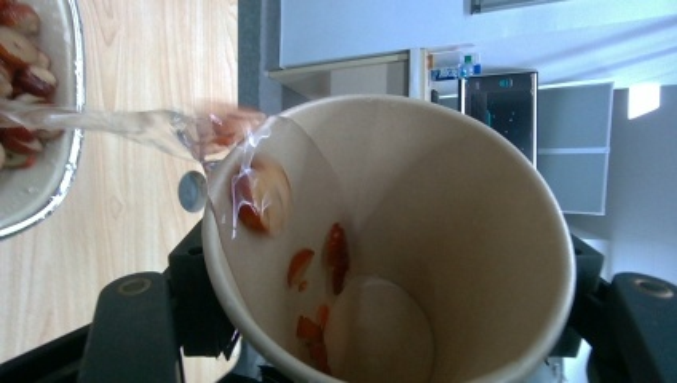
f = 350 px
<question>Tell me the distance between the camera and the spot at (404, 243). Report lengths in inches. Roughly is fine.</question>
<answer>5 inches</answer>
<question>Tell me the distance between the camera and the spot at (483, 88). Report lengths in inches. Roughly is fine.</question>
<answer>67 inches</answer>
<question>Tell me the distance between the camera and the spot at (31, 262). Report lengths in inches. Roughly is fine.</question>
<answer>10 inches</answer>
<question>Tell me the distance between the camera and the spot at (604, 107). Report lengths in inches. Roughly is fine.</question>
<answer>70 inches</answer>
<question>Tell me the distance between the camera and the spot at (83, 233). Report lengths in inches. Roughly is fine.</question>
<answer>11 inches</answer>
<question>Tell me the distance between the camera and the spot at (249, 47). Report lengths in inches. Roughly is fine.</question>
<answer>60 inches</answer>
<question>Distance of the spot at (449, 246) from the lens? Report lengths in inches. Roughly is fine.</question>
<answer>4 inches</answer>
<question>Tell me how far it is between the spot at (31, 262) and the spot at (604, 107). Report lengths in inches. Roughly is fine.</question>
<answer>89 inches</answer>
